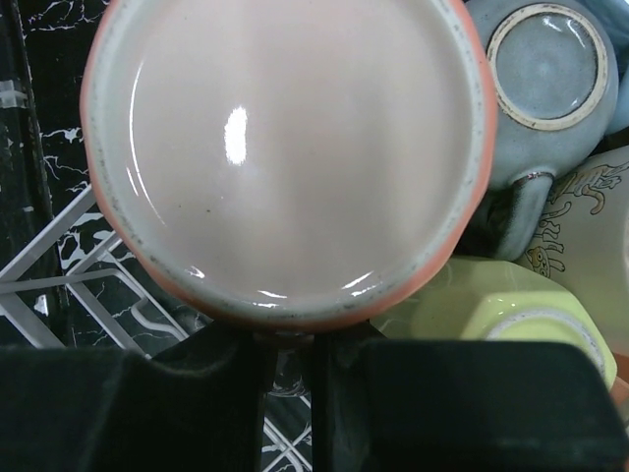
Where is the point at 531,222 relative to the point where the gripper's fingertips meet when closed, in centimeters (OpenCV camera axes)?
(11.1, -2.5, 3.3)

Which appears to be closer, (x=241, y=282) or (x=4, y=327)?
(x=241, y=282)

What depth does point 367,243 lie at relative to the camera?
0.072m

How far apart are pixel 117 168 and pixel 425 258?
59mm

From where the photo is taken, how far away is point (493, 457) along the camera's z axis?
1.08 inches

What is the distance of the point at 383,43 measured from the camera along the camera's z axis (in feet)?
0.226

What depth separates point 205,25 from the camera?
2.68 inches

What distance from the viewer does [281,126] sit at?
71mm

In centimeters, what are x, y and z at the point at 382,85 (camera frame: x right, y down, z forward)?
(1.2, -2.8, 7.0)

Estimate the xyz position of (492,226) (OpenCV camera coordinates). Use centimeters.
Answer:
(9.3, -0.7, 20.1)

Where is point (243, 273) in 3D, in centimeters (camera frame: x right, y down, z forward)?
(-1.4, 0.6, 7.3)

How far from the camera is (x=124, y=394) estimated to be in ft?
0.105

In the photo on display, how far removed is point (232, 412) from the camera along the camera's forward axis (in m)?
0.058

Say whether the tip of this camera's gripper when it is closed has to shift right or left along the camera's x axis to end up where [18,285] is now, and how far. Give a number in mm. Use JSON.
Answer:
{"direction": "left", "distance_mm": 135}

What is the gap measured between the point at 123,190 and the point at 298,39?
1.64 inches

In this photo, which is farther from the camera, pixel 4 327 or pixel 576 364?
pixel 4 327

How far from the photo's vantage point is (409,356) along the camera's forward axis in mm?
32

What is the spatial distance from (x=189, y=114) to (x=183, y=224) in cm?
2.0

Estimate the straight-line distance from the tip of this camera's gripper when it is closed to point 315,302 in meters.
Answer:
0.077

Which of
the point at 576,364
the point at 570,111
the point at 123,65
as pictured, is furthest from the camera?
the point at 570,111

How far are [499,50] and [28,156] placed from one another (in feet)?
1.043

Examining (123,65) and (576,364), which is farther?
(123,65)

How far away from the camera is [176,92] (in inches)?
2.74

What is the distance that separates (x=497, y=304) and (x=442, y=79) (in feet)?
0.310

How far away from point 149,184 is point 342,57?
42 mm

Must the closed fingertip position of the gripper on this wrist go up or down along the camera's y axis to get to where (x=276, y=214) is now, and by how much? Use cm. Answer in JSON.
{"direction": "up", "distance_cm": 2.1}

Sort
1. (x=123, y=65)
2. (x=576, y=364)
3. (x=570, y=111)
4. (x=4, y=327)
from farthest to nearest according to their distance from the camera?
(x=4, y=327) → (x=570, y=111) → (x=123, y=65) → (x=576, y=364)
